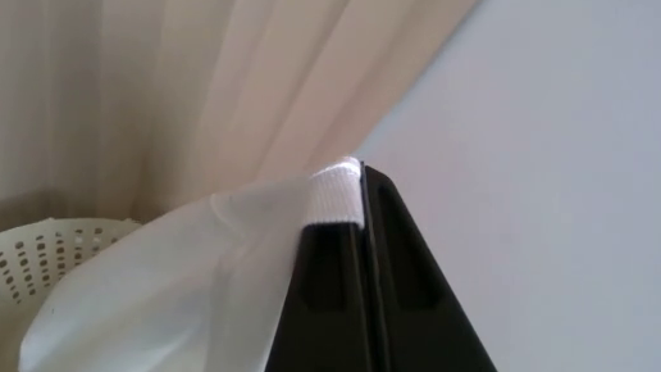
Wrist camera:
Q: Depth comparison between the point at (396, 121) and the point at (445, 158): which is farther?
A: The point at (396, 121).
Q: Tell me the distance between the camera and the point at (493, 303). (in centimeters)
A: ~76.0 cm.
Q: which is nearer, the point at (197, 158) or the point at (619, 9)
A: The point at (619, 9).
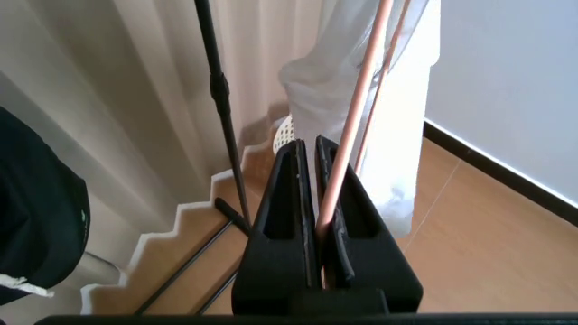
Q: Depth comparison between the point at (187, 156) and the point at (263, 113): which is farther?
A: The point at (263, 113).
Q: Tell me the distance between the camera and the point at (179, 283). (in centimeters)
A: ~114.0 cm.
Q: which is nearer, the point at (526, 217) or the point at (81, 193)
A: The point at (81, 193).
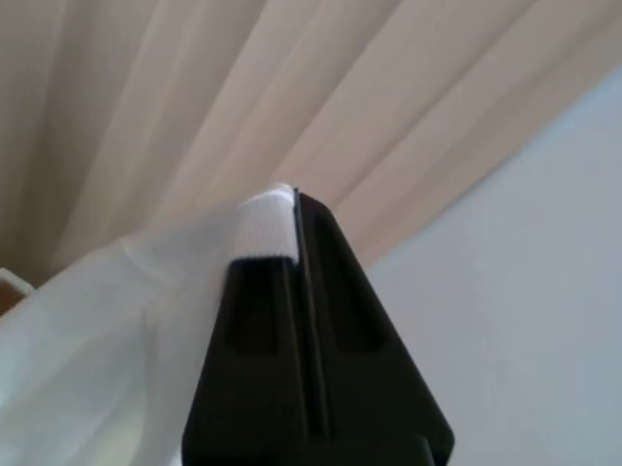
Q: Depth comparison between the point at (465, 13) and the point at (488, 334): which is farther?
A: The point at (488, 334).
Q: Tell me the distance between the camera and the point at (483, 154). (in centimeters)
A: ~106.4 cm.
Q: which is nearer, the point at (605, 7) or the point at (477, 315)
A: The point at (605, 7).
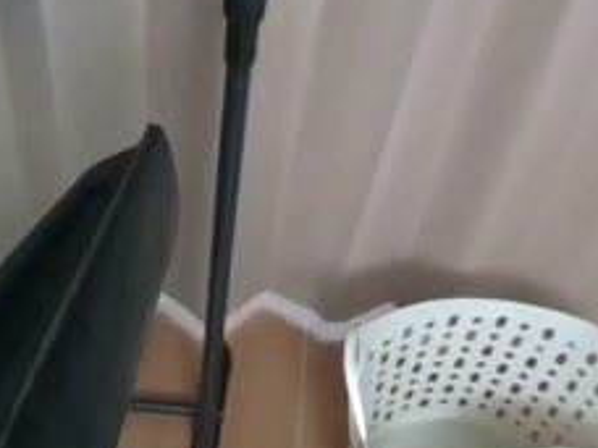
Q: Depth comparison between the point at (386, 40) and the point at (538, 242): which is farther?
A: The point at (538, 242).
Q: Tell me the distance between the camera and the point at (98, 11). (in centimeters)
A: ~104.8 cm.
Q: which is nearer, the point at (350, 35) or the point at (468, 247)
A: The point at (350, 35).
